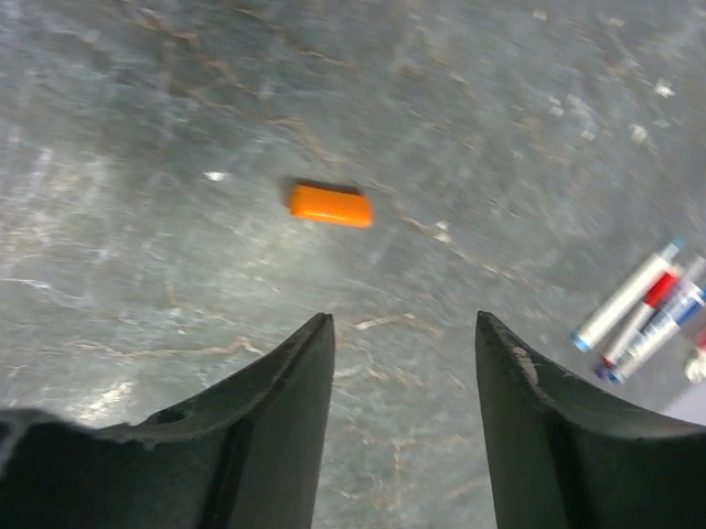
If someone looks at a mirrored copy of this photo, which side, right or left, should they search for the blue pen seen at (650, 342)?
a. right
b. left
b
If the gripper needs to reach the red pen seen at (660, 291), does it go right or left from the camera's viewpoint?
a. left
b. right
b
